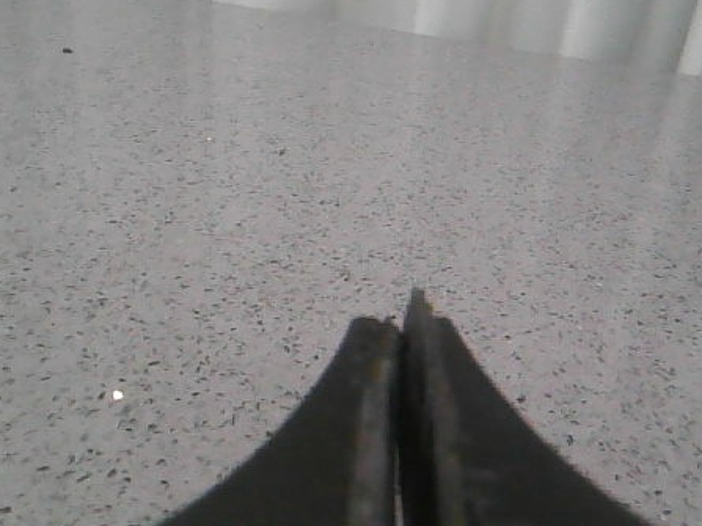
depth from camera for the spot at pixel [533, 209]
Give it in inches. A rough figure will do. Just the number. 15
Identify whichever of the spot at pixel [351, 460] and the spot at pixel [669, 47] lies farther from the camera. spot at pixel [669, 47]
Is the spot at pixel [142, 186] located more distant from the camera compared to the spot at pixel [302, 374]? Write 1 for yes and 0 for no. 1
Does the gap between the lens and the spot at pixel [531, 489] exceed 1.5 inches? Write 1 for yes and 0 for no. 1
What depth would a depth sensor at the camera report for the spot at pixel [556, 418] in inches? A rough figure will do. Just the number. 9
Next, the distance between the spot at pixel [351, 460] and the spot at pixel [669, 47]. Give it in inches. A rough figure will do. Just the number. 28
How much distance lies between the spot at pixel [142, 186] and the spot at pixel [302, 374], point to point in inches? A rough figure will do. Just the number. 6
